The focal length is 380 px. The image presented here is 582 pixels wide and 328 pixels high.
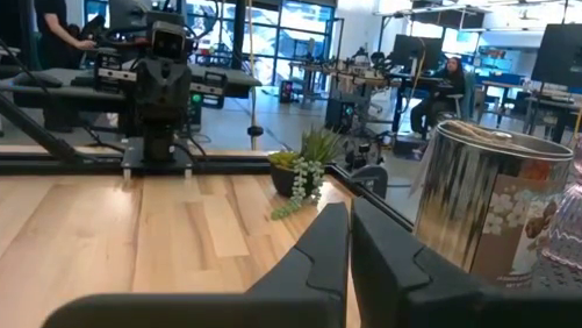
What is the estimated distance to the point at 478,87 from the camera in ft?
17.161

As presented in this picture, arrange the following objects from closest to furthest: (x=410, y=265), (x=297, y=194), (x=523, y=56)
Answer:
(x=410, y=265) < (x=297, y=194) < (x=523, y=56)

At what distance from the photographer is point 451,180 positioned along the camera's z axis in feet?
0.674

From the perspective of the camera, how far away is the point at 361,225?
8.7cm

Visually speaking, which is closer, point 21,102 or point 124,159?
point 124,159

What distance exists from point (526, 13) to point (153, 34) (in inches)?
234.13

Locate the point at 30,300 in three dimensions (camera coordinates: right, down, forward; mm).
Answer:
(-248, 130, 377)

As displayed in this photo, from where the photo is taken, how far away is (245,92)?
4.326 feet

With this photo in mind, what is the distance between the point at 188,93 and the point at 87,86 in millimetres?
839

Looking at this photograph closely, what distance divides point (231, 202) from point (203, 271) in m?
0.204

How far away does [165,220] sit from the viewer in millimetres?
563

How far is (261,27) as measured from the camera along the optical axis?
18.724 ft

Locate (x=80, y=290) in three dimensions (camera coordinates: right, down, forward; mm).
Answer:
(-213, 128, 398)

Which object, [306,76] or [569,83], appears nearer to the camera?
[569,83]

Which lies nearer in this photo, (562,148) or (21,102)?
(562,148)

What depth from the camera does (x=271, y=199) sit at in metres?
0.681

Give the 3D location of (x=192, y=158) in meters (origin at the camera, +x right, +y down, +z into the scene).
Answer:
(-0.198, -0.011, 0.775)

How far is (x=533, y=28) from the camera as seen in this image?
16.219ft

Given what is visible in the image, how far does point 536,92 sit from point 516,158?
3.387 meters

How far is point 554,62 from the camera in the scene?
2589 mm

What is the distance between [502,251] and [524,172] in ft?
0.147

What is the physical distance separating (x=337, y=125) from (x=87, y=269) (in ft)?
16.677

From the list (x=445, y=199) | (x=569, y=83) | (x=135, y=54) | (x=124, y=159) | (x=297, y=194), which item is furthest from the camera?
(x=569, y=83)
